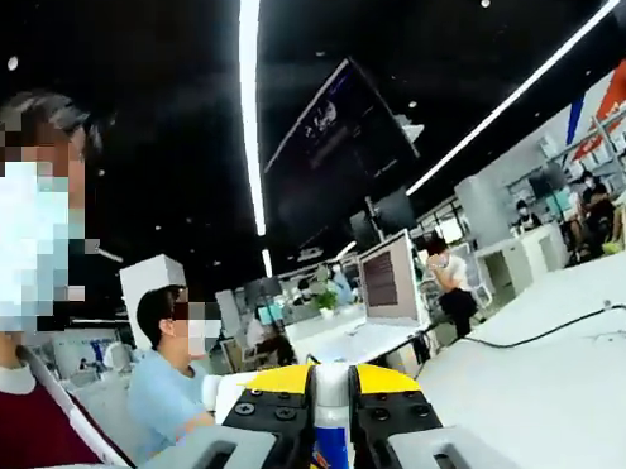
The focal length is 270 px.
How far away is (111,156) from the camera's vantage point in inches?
91.65

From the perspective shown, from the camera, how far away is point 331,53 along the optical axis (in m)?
2.24

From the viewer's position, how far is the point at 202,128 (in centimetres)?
257.2

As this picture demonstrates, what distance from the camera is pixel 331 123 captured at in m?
0.78

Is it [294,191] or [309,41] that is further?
[309,41]

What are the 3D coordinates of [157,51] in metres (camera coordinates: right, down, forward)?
(-1.355, -1.561, 1.585)

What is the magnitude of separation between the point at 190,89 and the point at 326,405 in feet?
8.99

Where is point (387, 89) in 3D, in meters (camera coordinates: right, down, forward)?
(0.865, -1.774, 2.803)

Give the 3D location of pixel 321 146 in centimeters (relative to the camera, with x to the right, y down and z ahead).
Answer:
(2.6, -28.9, 84.0)

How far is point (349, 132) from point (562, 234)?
4223mm

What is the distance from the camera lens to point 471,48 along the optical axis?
7.247 feet

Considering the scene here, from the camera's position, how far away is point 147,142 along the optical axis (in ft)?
7.95

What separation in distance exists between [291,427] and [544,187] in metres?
4.50

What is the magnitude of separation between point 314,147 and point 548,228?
3.91 m

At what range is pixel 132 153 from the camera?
245.3 centimetres

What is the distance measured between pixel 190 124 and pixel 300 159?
7.127 ft

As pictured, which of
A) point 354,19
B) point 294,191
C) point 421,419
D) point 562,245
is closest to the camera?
point 421,419

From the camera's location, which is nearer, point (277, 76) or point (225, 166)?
point (277, 76)

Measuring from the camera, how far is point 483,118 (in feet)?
10.79

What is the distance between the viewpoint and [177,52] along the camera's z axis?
168.8cm

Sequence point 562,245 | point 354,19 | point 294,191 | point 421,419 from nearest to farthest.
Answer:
1. point 421,419
2. point 294,191
3. point 354,19
4. point 562,245

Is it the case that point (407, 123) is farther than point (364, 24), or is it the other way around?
point (407, 123)

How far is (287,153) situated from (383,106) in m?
0.46
